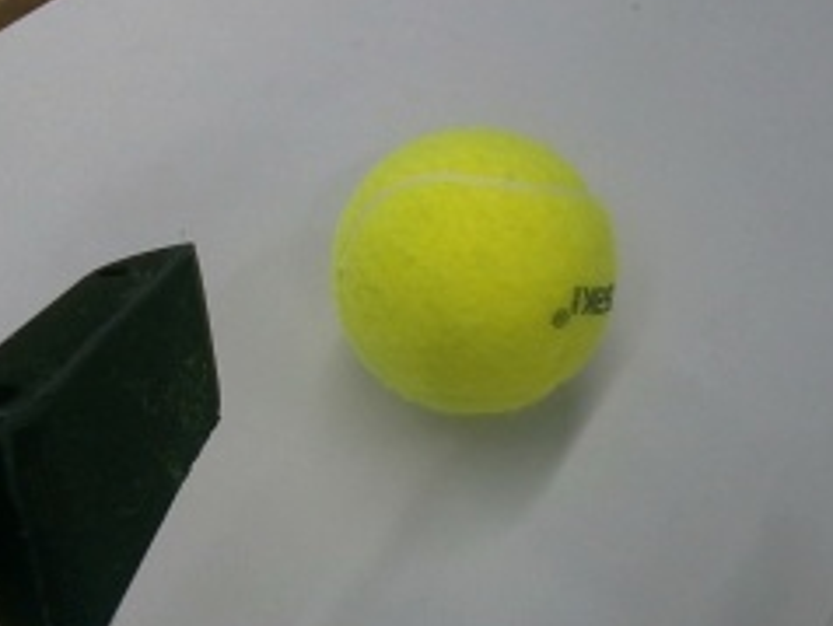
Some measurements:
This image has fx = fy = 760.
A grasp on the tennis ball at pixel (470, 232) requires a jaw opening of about 0.061 metres.
